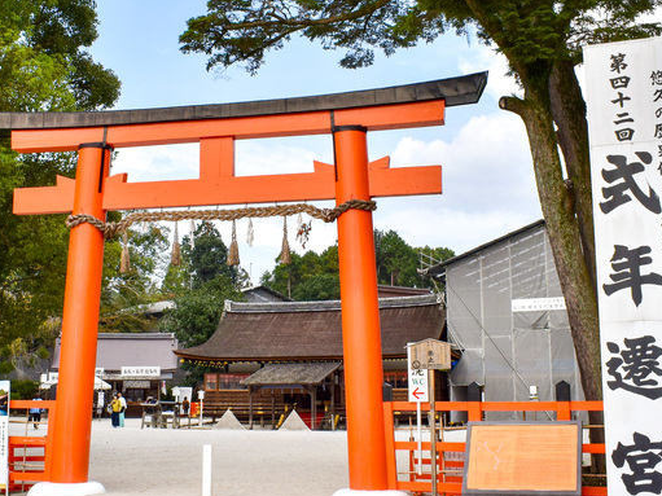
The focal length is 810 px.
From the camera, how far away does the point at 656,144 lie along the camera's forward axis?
6.69 metres

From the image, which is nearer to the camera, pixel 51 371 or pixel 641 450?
pixel 641 450

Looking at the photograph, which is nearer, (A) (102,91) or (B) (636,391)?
(B) (636,391)

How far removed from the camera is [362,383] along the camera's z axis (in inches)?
339

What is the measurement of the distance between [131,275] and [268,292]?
14406 millimetres

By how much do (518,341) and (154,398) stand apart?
56.9 feet

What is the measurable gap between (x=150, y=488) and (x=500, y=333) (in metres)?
17.4

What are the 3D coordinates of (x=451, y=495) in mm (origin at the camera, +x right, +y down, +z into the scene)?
(1258, 2614, 8854)

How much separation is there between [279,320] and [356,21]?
757 inches

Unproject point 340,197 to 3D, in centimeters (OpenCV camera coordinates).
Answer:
(9, -56, 903)

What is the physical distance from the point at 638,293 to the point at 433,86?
11.4ft

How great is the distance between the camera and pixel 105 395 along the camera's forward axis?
37216 mm

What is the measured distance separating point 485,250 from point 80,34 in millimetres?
14486

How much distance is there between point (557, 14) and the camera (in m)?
8.91

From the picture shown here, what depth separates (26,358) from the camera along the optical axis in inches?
1568

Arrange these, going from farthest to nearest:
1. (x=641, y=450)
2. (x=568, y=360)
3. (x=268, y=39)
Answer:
(x=568, y=360) → (x=268, y=39) → (x=641, y=450)

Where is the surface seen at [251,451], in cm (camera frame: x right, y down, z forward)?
(-162, 412, 1657)

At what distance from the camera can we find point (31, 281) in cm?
1617

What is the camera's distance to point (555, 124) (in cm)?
1003

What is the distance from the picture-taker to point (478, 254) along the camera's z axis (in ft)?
86.1

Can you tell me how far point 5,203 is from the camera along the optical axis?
48.9ft

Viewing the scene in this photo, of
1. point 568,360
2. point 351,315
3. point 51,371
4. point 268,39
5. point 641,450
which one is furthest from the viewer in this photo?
point 51,371

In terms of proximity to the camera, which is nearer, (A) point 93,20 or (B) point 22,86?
(B) point 22,86
